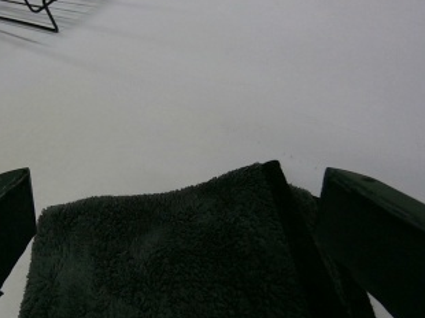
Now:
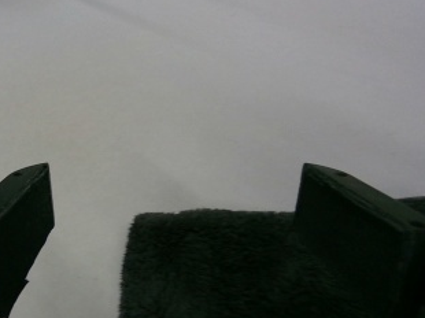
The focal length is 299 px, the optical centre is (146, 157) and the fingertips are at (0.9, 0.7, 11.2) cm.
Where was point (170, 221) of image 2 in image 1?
[65, 208]
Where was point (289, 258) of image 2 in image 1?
[156, 226]
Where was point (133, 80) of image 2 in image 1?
[67, 109]
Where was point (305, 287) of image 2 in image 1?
[163, 246]
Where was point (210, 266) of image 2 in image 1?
[91, 238]
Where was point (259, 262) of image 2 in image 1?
[130, 231]
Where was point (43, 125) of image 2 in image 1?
out of view
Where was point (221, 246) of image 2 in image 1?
[100, 221]
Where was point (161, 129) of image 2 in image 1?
[85, 144]
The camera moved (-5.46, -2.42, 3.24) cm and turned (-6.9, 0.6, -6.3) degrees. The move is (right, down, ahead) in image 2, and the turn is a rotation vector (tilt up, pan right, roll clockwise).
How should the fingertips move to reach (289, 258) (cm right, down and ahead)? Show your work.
Match in image 1: (156, 226)
Lens distortion: small
Without the rotation = (156, 226) rotated by (6.9, -0.6, 6.3) degrees = (147, 189)
Parallax in x = 147 - 289 = -142 px
Pixels from centre = 147 - 146 = 1 px
Depth = (focal length * move right - pixels from centre * move ahead) / parallax = (299 * (-5.46) - 1 * 3.24) / (-142) = (-1632.54 - 3.24) / (-142) = -1635.78 / (-142) = 11.5 cm
Right of the camera = (x - centre x) * depth / focal length = (289 - 146) * 11.5 / 299 = 5.5 cm
Down from the camera = (y - centre y) * depth / focal length = (258 - 157) * 11.5 / 299 = 3.9 cm
From the fingertips = (right, down, depth) - fingertips = (5.5, 3.9, 11.5) - (0.9, 0.7, 11.2) = (4.6, 3.2, 0.3) cm
Would closing now pinch that exact spot? no
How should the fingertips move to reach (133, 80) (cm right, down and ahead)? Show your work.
Match in image 1: (67, 109)
Lens distortion: small
Without the rotation = (67, 109) rotated by (6.9, -0.6, 6.3) degrees = (69, 62)
Parallax in x = 69 - 133 = -64 px
Pixels from centre = 69 - 146 = -77 px
Depth = (focal length * move right - pixels from centre * move ahead) / parallax = (299 * (-5.46) - (-77) * 3.24) / (-64) = (-1632.54 - (-249.48)) / (-64) = -1383.06 / (-64) = 21.6 cm
Right of the camera = (x - centre x) * depth / focal length = (133 - 146) * 21.6 / 299 = -0.9 cm
Down from the camera = (y - centre y) * depth / focal length = (80 - 157) * 21.6 / 299 = -5.6 cm
From the fingertips = (right, down, depth) - fingertips = (-0.9, -5.6, 21.6) - (0.9, 0.7, 11.2) = (-1.8, -6.3, 10.4) cm
Would closing now pinch that exact spot? no
